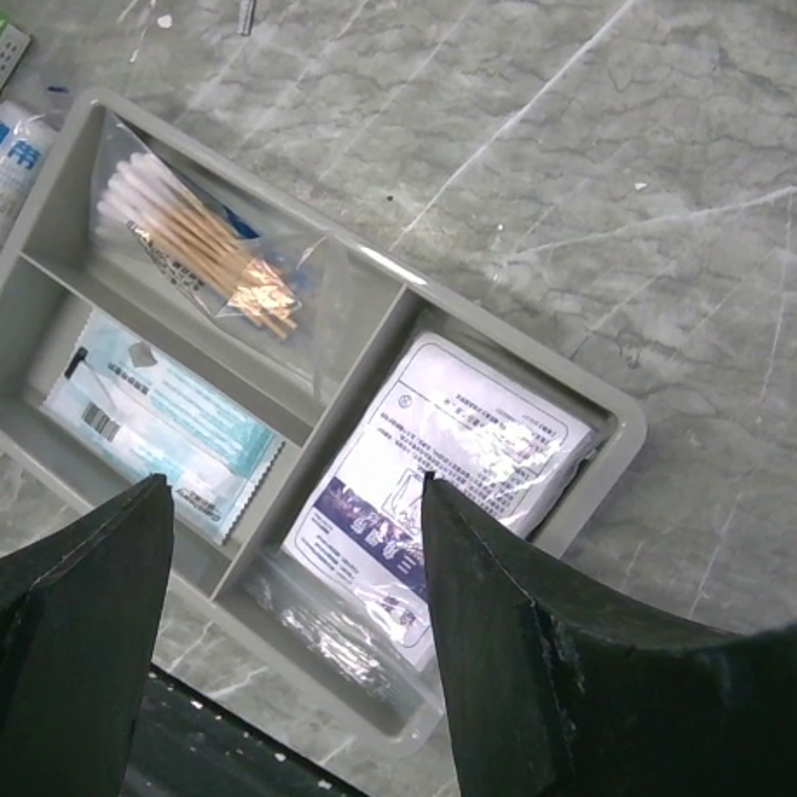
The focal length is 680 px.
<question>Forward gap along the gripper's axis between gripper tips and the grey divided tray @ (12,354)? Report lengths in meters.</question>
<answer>0.124 m</answer>
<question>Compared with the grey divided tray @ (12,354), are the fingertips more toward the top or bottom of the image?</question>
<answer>Bottom</answer>
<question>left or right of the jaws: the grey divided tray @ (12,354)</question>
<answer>Left</answer>
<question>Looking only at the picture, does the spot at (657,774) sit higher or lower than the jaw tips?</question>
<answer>Lower</answer>
